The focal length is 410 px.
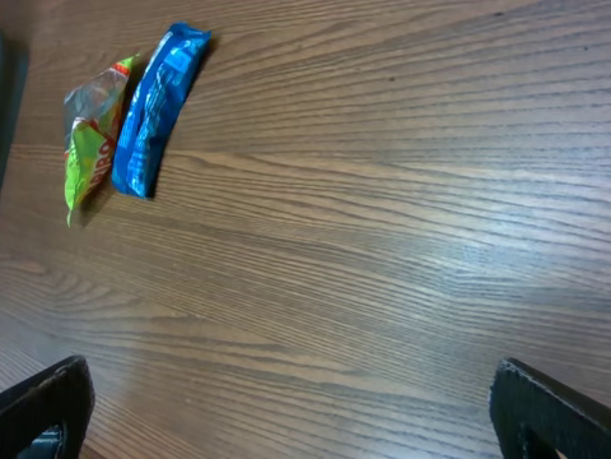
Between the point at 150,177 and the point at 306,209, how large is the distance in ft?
0.617

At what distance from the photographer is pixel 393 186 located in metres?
0.324

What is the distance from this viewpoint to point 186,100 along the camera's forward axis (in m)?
0.435

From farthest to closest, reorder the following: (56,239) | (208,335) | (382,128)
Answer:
(56,239) → (208,335) → (382,128)

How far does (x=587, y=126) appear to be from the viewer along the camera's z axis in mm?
270

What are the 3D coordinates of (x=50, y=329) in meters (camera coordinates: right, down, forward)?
(-0.328, 0.129, 0.515)

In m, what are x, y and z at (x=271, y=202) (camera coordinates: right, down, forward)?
(-0.031, -0.025, 0.375)

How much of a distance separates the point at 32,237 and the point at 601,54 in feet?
2.110

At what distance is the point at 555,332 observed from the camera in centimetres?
26.9

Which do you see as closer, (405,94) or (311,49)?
(405,94)

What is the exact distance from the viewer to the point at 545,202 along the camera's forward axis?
0.277m

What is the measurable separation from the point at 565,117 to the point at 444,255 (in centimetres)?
11.9

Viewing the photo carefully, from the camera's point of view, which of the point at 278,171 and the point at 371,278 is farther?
the point at 278,171

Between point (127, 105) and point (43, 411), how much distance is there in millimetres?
456

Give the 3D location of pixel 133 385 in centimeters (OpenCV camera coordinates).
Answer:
(-18.7, 16.9, 43.9)

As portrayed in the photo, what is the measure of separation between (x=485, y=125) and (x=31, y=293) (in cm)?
57.8

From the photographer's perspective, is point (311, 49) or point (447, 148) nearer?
point (447, 148)

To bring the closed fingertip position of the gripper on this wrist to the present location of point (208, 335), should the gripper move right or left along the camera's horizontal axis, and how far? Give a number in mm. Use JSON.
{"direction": "left", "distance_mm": 91}

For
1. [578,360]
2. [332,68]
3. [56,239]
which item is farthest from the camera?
[56,239]

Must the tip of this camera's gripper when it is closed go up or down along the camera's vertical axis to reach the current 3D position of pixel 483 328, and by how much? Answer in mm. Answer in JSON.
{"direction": "down", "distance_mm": 33}

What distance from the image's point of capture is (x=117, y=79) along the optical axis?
440mm

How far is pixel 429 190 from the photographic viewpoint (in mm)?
312

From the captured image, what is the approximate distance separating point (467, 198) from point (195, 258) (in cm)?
25.9

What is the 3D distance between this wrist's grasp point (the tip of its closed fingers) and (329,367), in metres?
0.256

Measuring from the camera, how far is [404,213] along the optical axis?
1.047ft

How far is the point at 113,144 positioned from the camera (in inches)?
17.66

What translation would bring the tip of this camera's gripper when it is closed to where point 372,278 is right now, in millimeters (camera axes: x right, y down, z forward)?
(56, 4, 232)
